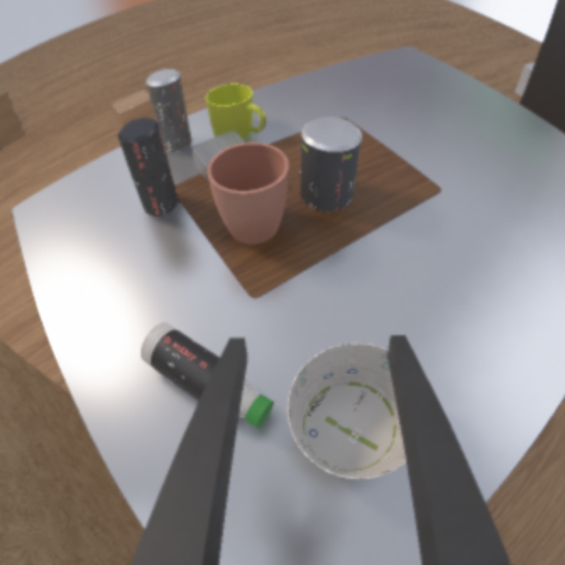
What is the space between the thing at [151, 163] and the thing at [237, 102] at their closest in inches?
5 inches
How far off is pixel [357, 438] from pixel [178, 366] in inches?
7 inches
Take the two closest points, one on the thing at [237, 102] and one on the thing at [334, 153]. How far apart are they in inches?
5 inches
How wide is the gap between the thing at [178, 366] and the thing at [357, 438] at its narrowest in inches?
1 inch
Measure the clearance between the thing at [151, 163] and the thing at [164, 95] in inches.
4 inches
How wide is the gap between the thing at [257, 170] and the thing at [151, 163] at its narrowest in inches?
3 inches
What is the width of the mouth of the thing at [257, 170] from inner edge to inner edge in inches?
3 inches
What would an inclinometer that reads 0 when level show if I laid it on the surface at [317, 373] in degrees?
78 degrees
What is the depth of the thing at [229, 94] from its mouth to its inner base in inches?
3 inches
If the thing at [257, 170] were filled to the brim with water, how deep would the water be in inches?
4 inches
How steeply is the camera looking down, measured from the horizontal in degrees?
56 degrees
